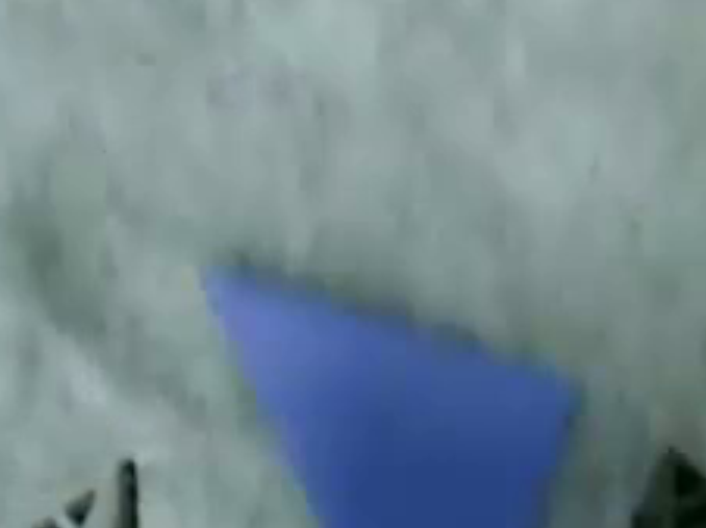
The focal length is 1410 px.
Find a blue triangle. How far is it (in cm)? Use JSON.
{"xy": [420, 438], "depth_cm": 17.5}
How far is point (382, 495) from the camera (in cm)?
17.5
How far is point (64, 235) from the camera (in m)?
0.19
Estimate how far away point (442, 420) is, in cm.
17.5
